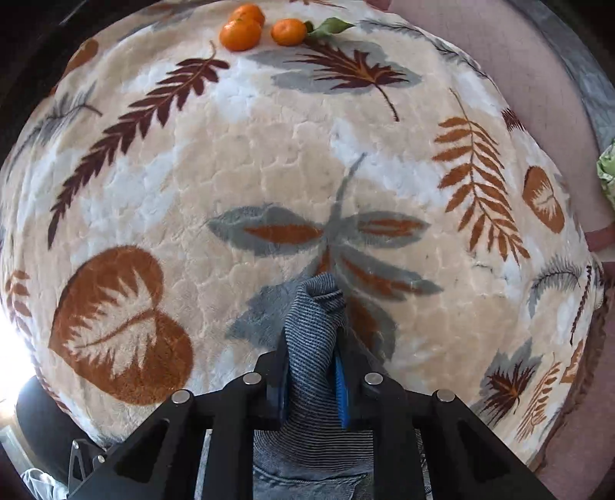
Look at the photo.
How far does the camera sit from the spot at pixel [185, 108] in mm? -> about 135 mm
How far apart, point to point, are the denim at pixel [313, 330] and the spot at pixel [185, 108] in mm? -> about 188 mm
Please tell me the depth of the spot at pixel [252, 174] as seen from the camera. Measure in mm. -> about 144 mm
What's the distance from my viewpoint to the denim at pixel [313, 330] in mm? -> about 101 mm
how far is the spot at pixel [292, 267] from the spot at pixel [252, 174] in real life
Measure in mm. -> about 68 mm
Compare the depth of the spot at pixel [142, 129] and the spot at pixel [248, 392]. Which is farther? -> the spot at pixel [142, 129]
